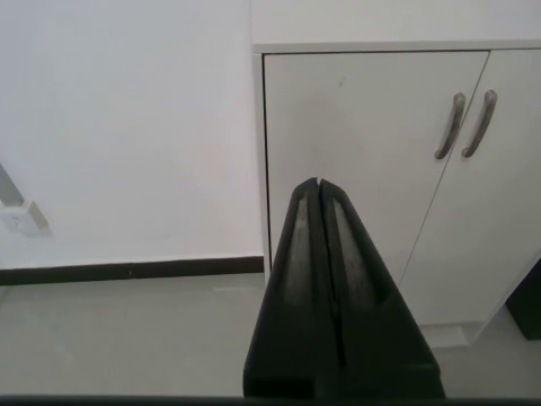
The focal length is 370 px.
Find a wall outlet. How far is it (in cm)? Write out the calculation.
Position in the image: (23, 218)
Opposite edges: (4, 224), (41, 215)
Size in the image = √((41 - 4)² + (224 - 215)²) = 38 px
True size ≈ 9.2 cm
Depth = focal length · true size / size in the image = 370 · 9.2 / 38 = 89.6 cm
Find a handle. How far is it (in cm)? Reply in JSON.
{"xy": [490, 96], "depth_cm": 44.8}
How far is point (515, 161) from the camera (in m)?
0.537
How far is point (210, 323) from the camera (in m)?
1.026
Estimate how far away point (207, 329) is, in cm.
101.4
